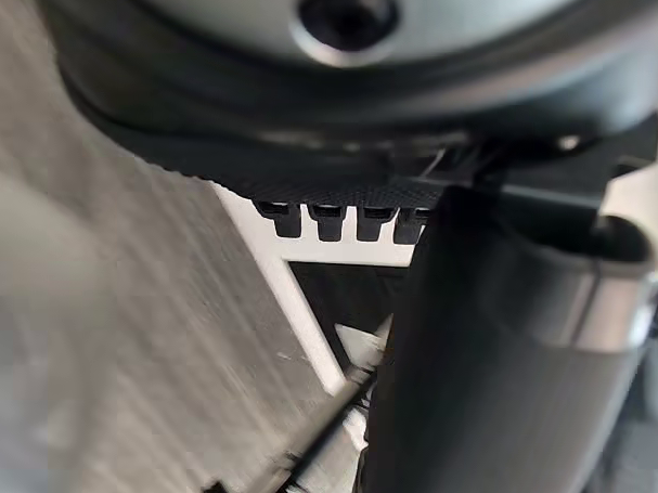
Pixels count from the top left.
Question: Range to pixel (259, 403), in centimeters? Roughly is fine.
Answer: Roughly 83 cm

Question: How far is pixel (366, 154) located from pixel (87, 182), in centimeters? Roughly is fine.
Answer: Roughly 67 cm

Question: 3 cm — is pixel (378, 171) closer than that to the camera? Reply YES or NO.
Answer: NO

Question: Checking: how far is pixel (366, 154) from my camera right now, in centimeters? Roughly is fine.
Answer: Roughly 6 cm

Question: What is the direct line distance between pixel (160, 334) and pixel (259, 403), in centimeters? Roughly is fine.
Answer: Roughly 32 cm

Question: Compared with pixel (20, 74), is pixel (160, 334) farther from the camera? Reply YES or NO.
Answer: YES

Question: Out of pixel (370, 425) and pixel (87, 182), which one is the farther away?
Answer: Pixel (87, 182)

